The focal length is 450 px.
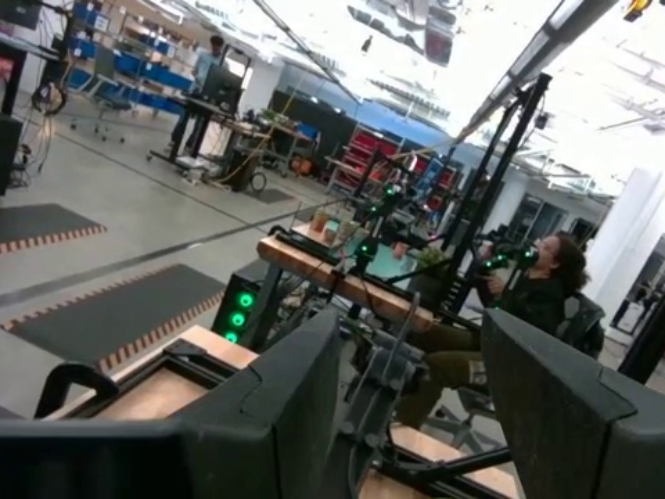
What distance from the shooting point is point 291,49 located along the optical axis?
579.0cm

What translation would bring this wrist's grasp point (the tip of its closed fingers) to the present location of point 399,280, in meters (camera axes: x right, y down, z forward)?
(0.290, 0.122, 1.926)

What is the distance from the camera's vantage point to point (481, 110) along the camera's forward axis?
5040 mm

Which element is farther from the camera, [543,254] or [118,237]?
[118,237]

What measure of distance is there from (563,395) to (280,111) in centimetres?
631.1

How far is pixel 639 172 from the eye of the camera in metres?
4.396

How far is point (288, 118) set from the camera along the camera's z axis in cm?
607.2

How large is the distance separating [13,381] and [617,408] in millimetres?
2290

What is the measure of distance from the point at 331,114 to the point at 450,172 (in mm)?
1750

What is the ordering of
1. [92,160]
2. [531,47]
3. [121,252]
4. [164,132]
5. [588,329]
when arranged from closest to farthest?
[588,329] → [531,47] → [121,252] → [92,160] → [164,132]

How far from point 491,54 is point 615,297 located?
3.028m

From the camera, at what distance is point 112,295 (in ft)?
9.033

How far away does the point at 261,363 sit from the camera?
0.076 meters

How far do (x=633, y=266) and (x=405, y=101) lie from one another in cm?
324.0

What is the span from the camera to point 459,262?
199.5cm

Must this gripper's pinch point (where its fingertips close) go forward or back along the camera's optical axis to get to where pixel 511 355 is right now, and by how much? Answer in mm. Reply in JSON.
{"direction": "back", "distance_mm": 24}

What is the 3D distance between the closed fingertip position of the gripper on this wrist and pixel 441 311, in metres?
1.978

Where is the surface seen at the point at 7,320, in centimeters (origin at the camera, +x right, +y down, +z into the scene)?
(-149.1, 33.0, 220.4)

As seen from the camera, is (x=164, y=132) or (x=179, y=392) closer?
(x=179, y=392)

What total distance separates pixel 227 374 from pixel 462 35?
512.6 centimetres

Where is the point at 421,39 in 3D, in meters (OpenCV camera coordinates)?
(1.070, -2.496, 5.254)

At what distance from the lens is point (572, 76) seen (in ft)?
15.716

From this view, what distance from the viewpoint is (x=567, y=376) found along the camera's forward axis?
0.068 m

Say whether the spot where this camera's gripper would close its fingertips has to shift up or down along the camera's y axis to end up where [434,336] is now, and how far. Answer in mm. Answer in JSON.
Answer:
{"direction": "down", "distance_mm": 427}

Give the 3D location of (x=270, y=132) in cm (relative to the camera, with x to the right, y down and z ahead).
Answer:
(-78.1, -151.8, 593.1)

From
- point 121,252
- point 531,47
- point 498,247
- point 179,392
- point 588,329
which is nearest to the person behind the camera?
point 179,392

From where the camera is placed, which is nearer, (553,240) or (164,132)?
(553,240)
